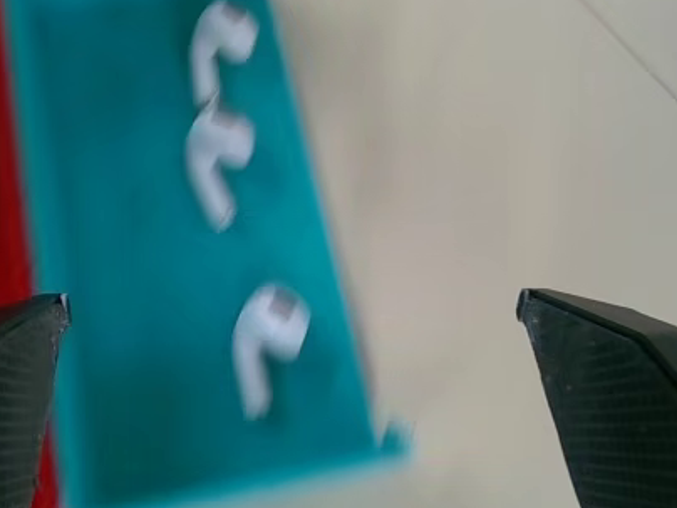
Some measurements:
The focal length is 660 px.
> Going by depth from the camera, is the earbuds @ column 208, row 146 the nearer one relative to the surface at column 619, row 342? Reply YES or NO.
NO
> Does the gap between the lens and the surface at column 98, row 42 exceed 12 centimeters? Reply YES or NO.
YES
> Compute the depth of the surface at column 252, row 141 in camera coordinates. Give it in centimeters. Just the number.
22
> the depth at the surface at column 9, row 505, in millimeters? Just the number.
74
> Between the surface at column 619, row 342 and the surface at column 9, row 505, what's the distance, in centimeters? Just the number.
7
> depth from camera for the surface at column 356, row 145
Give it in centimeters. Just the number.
23
